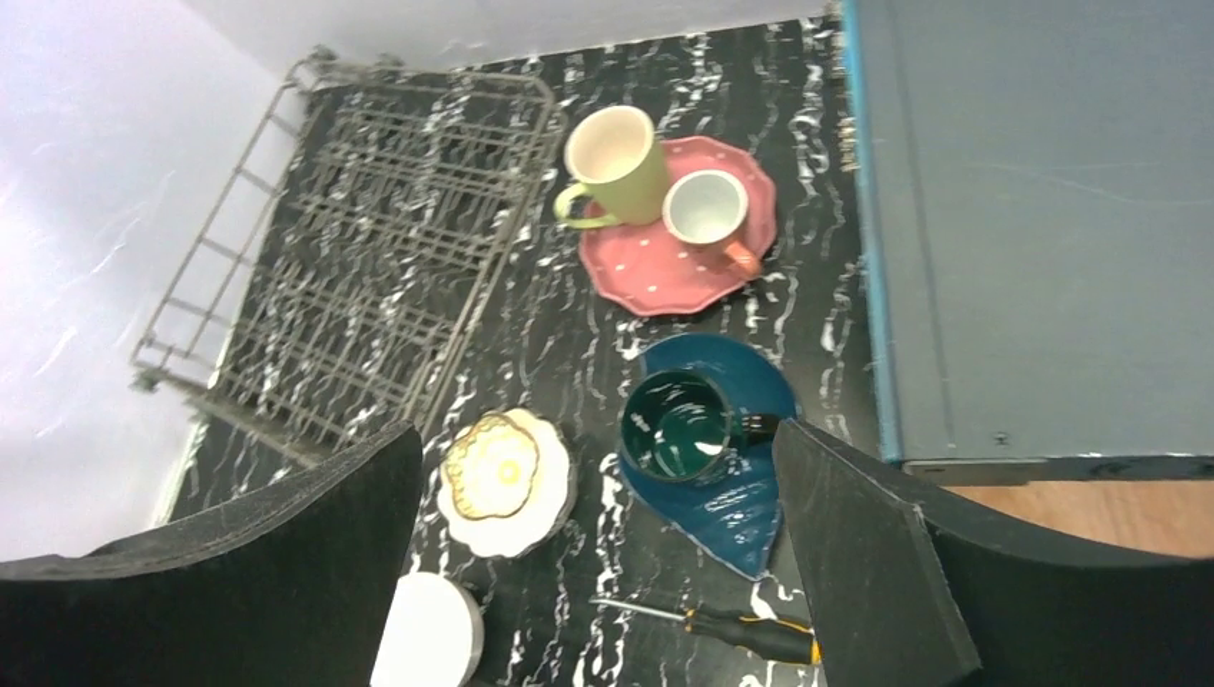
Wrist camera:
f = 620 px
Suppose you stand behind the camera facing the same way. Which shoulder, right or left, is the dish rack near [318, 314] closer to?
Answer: left
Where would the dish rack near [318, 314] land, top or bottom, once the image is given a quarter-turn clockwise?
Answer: top
